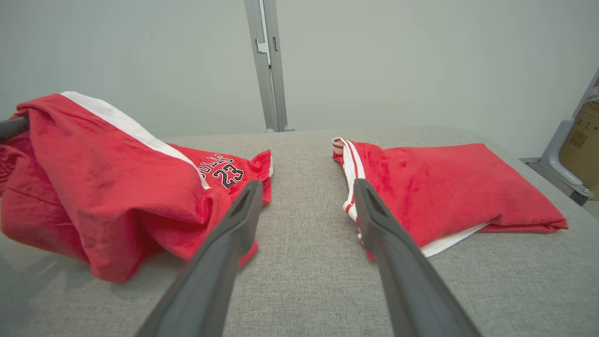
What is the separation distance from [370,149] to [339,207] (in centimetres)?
9.0

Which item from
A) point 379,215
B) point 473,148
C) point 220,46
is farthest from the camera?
point 220,46

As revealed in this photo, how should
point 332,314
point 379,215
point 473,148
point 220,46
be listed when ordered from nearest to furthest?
point 379,215
point 332,314
point 473,148
point 220,46

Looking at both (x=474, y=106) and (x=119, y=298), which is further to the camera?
(x=474, y=106)

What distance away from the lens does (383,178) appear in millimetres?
244

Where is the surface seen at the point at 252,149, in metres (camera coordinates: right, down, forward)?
(-0.071, -0.026, 0.349)

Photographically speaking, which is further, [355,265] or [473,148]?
[473,148]

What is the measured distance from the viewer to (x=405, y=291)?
0.202 feet

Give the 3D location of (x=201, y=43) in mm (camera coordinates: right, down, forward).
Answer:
(-237, -299, 553)

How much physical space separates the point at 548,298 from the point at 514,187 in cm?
10.2

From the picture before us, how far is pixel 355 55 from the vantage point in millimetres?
587

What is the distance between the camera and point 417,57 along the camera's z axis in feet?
1.900

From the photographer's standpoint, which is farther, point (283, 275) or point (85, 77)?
point (85, 77)

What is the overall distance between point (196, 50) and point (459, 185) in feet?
2.014

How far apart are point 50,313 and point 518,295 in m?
0.356

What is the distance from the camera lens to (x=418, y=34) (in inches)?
21.73

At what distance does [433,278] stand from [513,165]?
1.146 feet

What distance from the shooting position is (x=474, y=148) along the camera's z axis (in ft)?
0.946

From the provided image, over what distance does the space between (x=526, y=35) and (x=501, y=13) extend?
0.304 ft

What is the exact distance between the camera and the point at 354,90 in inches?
25.00

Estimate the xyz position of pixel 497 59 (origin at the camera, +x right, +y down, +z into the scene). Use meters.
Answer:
(0.504, -0.273, 0.564)

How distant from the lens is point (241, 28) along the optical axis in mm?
539

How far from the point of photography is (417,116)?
662 millimetres
